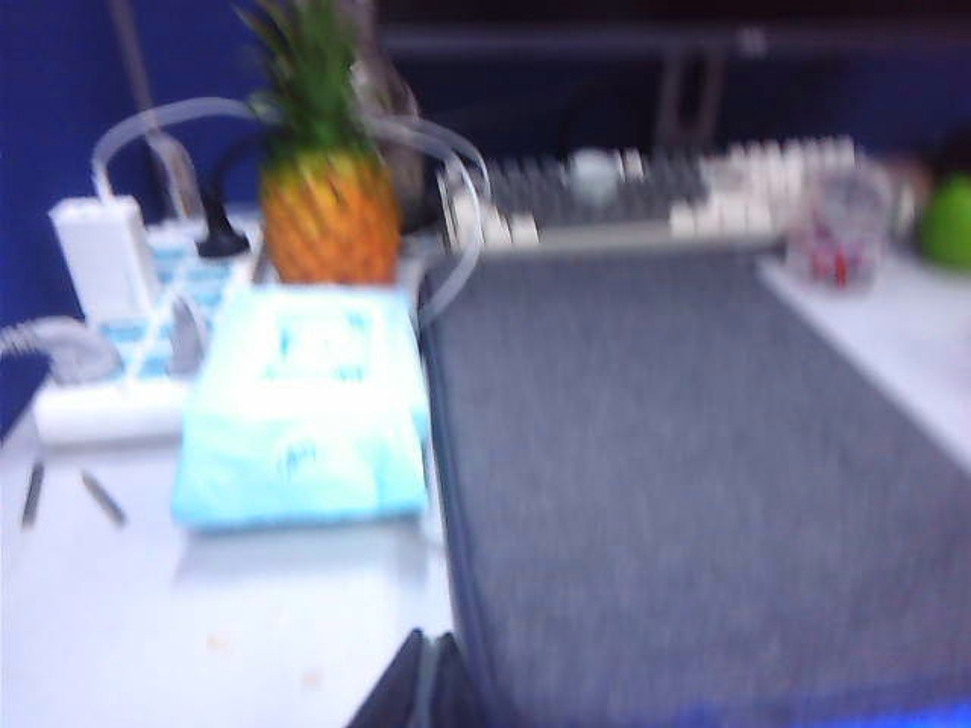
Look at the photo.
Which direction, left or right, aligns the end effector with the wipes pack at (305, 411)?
left
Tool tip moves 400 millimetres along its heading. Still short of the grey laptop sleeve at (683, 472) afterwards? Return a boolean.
false
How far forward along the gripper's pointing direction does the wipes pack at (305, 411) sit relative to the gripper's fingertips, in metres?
0.218
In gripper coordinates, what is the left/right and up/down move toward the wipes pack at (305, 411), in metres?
0.087 to the left, 0.104 down
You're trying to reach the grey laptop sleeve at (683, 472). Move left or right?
right
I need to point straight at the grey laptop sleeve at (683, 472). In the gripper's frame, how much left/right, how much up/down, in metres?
0.100 to the right, 0.135 down
